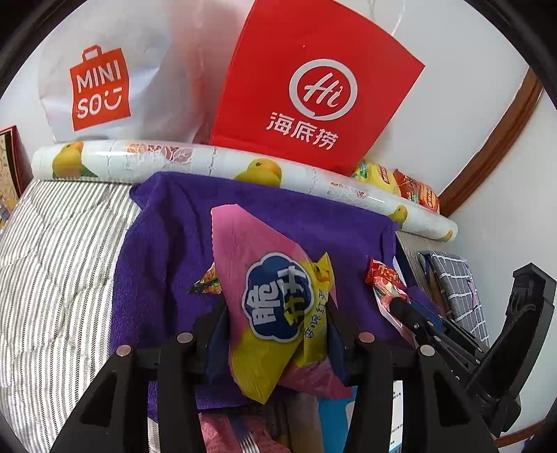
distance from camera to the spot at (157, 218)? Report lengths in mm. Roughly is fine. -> about 161 mm
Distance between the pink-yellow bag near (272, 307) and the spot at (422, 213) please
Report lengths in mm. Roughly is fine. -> about 398 mm
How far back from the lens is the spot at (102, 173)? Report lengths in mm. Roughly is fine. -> about 177 mm
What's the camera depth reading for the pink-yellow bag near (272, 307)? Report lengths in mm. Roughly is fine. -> about 85 mm
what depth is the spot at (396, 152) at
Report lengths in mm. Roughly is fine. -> about 408 mm
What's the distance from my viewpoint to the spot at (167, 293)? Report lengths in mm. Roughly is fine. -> about 157 mm
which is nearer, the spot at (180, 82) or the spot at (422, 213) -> the spot at (180, 82)
